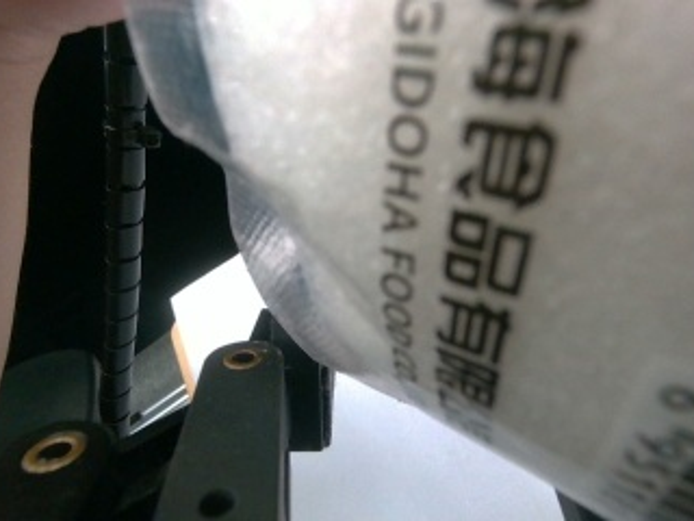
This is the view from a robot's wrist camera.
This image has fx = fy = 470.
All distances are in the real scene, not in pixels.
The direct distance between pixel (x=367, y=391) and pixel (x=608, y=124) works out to 9.5 in.
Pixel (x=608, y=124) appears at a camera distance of 1.7 in.
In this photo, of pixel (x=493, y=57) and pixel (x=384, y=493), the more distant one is pixel (x=384, y=493).
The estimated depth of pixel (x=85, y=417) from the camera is 9.0 in.
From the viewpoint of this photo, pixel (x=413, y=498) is 8.5 in away.
